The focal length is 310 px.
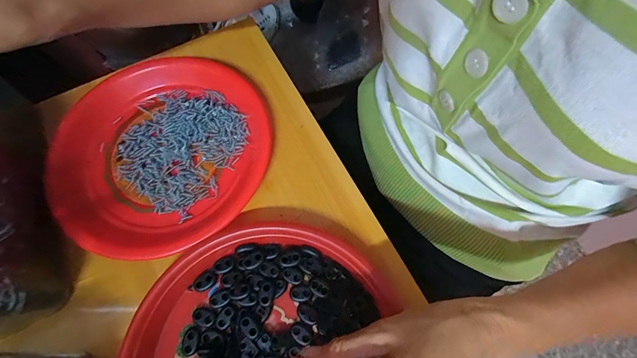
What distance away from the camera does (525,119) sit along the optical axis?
177 millimetres

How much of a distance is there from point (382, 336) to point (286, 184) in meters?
0.180

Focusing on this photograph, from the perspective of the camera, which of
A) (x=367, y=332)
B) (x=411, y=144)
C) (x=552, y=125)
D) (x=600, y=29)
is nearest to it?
(x=600, y=29)

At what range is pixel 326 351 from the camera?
0.216 m

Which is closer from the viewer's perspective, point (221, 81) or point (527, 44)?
point (527, 44)

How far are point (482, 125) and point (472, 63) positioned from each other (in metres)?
0.042

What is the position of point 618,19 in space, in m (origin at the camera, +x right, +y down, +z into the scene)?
(0.126, -0.067, 0.129)

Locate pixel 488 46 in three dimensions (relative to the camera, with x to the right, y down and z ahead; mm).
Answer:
(102, -80, 185)

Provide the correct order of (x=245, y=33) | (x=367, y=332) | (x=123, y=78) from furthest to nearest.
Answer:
(x=245, y=33) > (x=123, y=78) > (x=367, y=332)

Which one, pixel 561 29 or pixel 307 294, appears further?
pixel 307 294

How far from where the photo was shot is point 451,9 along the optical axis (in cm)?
19.4

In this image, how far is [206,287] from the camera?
0.290 meters

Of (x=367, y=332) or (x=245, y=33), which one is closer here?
(x=367, y=332)

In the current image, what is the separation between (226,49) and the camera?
1.308 ft

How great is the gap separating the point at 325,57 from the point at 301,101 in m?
0.602

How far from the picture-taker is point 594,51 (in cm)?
14.0

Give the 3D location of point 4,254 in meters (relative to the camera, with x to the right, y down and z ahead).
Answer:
(-0.264, 0.063, 0.259)

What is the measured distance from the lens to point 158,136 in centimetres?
34.7

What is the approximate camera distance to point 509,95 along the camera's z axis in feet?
0.604

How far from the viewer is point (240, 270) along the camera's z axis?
293 mm

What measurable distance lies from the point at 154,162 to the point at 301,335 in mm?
233

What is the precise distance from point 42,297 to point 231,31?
14.09 inches

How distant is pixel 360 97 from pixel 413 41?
0.172 metres
